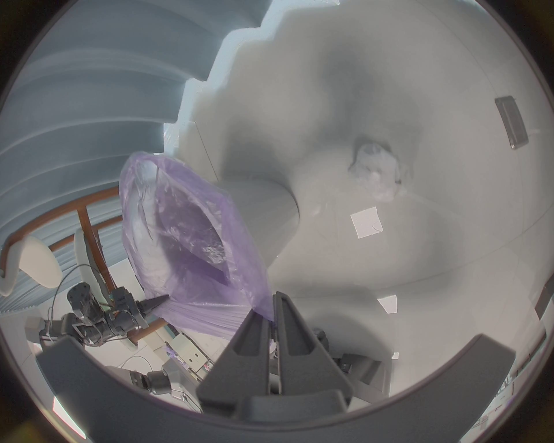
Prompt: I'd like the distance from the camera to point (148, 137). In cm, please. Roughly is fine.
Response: About 42 centimetres from the camera.

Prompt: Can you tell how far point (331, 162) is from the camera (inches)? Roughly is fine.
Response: I'd say 11 inches.

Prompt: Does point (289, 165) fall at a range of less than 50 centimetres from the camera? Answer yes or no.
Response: yes

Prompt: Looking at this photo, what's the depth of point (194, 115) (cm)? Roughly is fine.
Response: Point (194, 115) sits about 40 centimetres away.

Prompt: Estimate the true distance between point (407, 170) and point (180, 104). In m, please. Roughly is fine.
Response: roughly 0.67 metres

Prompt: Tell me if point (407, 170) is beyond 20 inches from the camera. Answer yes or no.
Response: no

